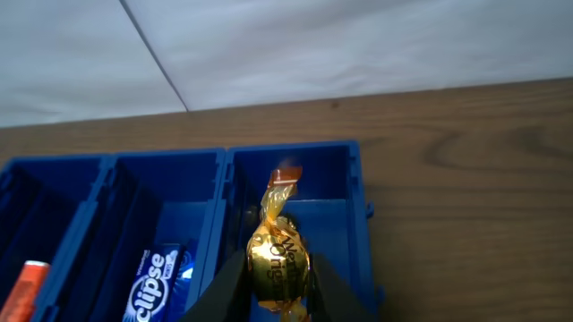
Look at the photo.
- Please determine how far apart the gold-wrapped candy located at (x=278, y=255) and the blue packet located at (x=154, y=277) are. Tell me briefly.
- Straight line: 189 mm.
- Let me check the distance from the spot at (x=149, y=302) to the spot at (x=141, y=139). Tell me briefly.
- It's about 206 mm.
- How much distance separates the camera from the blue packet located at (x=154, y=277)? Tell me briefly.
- Roughly 232 mm from the viewpoint.
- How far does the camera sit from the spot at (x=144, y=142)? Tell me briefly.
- It's roughly 355 mm from the lens.
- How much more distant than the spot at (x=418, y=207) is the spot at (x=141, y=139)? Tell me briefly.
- Around 96 mm deeper.
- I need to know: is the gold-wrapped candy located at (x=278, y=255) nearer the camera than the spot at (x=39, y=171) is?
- yes
